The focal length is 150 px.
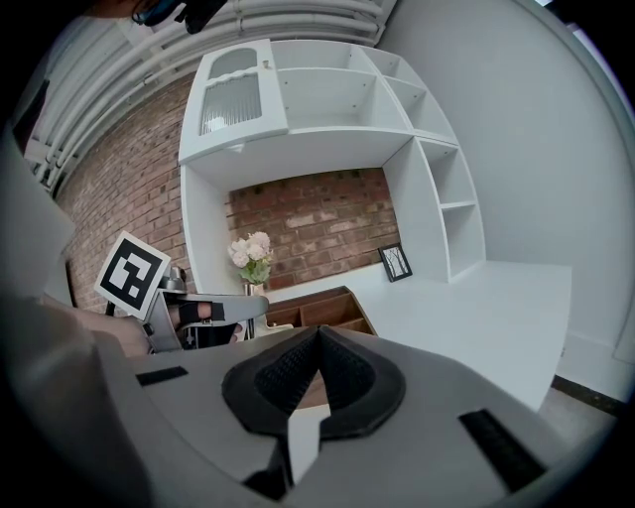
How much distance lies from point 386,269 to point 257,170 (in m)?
0.614

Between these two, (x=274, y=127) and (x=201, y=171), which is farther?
(x=201, y=171)

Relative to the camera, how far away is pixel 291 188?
62.7 cm

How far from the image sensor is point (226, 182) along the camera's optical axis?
0.451m

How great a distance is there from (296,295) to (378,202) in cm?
57.2

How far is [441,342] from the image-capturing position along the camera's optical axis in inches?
8.17

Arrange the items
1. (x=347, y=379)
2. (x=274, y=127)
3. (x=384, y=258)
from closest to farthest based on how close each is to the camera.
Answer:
(x=347, y=379), (x=274, y=127), (x=384, y=258)

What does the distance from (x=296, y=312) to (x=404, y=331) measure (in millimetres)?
236

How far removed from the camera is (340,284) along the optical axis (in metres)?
0.587

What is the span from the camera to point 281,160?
1.406 ft

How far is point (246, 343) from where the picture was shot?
3.07 inches

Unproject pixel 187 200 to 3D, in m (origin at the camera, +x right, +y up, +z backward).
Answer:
(-0.332, 0.130, -0.291)

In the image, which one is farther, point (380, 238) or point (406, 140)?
point (380, 238)

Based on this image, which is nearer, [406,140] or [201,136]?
[201,136]

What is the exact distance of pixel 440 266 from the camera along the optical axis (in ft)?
1.432

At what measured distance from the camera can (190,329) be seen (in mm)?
144

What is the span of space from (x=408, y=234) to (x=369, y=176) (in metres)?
0.349

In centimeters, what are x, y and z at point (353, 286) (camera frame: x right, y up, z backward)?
(13.8, -13.6, -59.2)

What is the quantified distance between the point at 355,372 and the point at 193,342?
0.680 feet

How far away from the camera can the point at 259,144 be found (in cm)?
32.6

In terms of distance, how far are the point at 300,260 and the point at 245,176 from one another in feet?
1.287

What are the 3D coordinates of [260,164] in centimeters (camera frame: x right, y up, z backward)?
(-18.8, 28.1, -41.6)

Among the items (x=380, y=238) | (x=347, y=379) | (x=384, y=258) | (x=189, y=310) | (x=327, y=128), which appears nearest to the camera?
(x=347, y=379)
